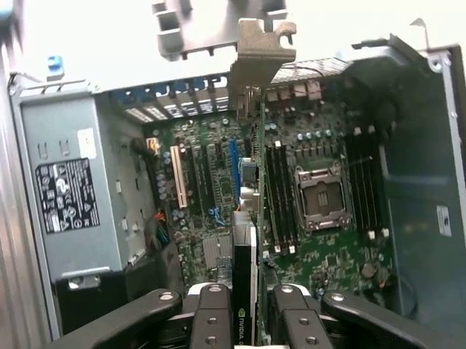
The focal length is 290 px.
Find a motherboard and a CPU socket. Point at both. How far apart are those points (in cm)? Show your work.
Motherboard: at (328, 236), depth: about 41.4 cm
CPU socket: at (324, 203), depth: about 41.1 cm
Gap across the image: about 4.8 cm
Depth gap = 41.4 - 41.1 = 0.3 cm
Total distance = sqrt(gap across the image^2 + depth gap^2) = sqrt(4.8^2 + 0.3^2) = 4.8 cm
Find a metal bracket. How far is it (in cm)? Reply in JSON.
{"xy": [261, 52], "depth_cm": 10.8}
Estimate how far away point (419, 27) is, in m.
0.265
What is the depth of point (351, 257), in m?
0.416
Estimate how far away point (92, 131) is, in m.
0.261
